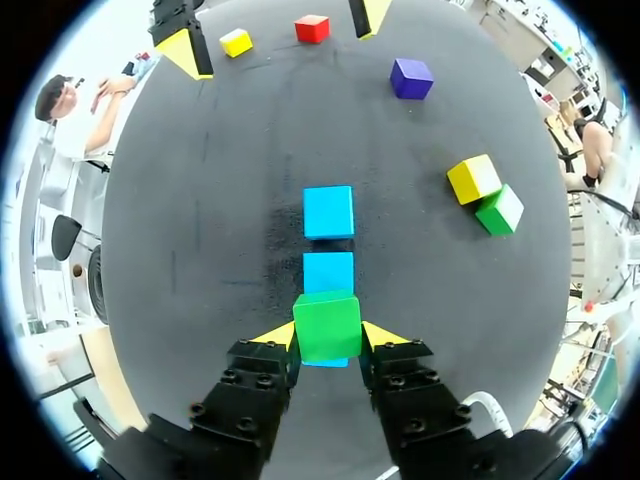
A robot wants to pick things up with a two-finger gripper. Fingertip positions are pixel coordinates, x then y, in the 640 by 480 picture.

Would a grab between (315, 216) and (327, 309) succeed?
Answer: No

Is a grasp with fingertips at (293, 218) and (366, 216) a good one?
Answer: Yes

